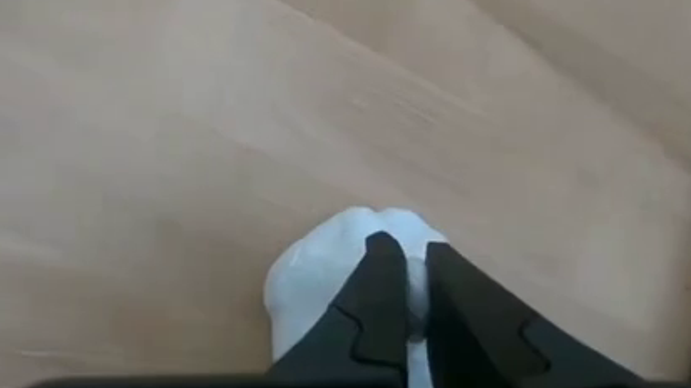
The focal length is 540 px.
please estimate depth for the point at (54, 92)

The camera is 15.0 centimeters from the point at (54, 92).

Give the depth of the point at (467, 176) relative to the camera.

It's 18.0 centimeters away.

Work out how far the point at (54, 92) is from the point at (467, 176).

Straight line: 12.6 centimeters.

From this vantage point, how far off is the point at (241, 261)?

I'd estimate 15.9 centimeters.

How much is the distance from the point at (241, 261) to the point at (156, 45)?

I'd say 6.7 centimeters.

